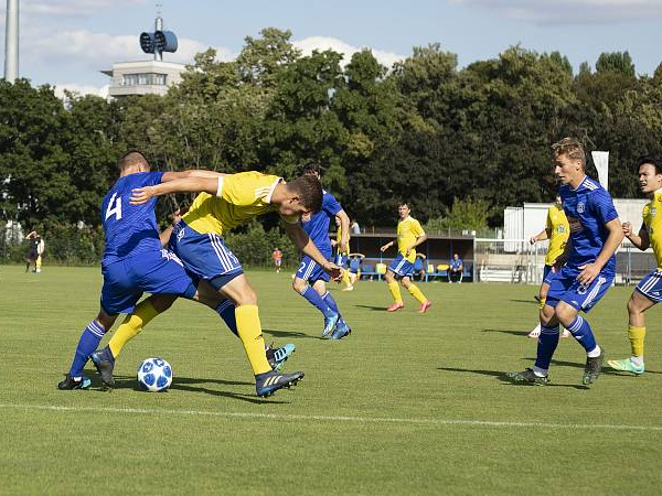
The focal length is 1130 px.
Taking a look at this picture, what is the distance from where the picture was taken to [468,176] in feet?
245

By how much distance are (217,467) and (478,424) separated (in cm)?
237

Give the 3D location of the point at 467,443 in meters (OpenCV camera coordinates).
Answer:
(0.90, 1.30, 7.48)

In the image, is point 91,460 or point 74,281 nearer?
point 91,460

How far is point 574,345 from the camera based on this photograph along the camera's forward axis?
1617 cm

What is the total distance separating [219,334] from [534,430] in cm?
916

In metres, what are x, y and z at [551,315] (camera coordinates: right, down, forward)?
(2.13, 0.66, 10.91)

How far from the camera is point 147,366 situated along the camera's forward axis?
999 centimetres

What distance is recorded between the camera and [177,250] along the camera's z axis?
971 cm

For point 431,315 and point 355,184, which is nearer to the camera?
point 431,315

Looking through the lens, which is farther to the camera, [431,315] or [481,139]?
[481,139]

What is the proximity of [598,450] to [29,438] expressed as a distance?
12.3ft

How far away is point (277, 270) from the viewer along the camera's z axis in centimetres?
5849

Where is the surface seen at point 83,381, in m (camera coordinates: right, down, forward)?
(-2.18, 1.18, 10.00)

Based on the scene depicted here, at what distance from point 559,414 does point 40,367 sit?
5.68 meters

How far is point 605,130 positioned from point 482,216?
1455 centimetres

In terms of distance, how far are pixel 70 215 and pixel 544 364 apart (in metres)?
62.2

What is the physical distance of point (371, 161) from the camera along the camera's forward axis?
249 ft

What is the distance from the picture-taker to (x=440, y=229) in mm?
58788

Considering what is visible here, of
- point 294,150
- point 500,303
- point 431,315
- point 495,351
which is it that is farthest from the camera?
point 294,150

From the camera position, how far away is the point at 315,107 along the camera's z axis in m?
75.3

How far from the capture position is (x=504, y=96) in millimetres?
79547

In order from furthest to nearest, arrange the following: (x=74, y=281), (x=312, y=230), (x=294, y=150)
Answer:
(x=294, y=150) > (x=74, y=281) > (x=312, y=230)
